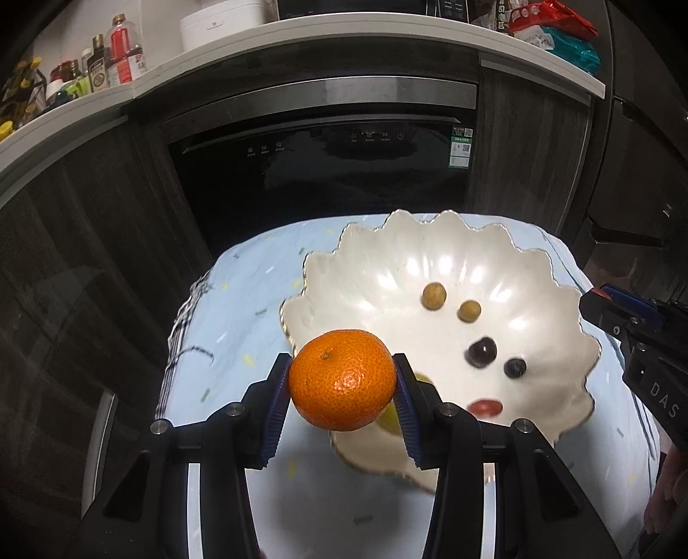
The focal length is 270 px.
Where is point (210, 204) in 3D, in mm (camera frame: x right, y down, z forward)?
(-274, -185, 480)

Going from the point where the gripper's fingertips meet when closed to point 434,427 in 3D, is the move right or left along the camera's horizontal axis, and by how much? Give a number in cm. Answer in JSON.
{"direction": "right", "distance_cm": 2.8}

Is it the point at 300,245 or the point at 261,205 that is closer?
the point at 300,245

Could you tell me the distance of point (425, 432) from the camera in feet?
0.220

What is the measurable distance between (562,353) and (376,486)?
202 mm

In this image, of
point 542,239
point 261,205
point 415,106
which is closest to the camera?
point 542,239

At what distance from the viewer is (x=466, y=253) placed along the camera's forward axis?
0.281 m

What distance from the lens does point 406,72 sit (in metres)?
0.307

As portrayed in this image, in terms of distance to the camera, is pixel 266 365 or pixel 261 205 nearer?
pixel 266 365

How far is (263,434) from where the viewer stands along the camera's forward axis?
0.219ft

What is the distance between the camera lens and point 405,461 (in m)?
0.143

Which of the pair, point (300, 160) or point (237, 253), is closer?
point (237, 253)

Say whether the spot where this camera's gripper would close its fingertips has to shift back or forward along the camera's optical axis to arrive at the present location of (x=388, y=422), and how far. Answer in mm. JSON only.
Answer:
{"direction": "forward", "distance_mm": 45}

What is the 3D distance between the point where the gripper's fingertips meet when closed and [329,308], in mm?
115

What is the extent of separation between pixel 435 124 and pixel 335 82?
7.29 inches

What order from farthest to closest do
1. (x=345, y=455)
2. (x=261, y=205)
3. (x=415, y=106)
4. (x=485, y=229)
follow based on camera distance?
(x=261, y=205), (x=415, y=106), (x=485, y=229), (x=345, y=455)

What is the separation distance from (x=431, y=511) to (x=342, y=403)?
0.154m

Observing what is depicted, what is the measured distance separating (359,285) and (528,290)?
187 mm

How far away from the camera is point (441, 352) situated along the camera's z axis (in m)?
0.233

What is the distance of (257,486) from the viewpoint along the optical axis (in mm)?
163

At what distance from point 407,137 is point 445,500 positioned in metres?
0.486

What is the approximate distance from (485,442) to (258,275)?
313 millimetres

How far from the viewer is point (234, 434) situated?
64 millimetres

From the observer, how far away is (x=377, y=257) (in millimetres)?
280

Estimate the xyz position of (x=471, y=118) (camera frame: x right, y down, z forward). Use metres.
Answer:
(0.231, -0.314, 0.356)

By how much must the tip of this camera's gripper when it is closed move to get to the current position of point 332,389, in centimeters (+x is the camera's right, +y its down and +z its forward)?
(-0.3, -0.2, -4.2)

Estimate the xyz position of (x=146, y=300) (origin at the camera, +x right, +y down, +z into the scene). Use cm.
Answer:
(-36.1, 1.3, 39.1)
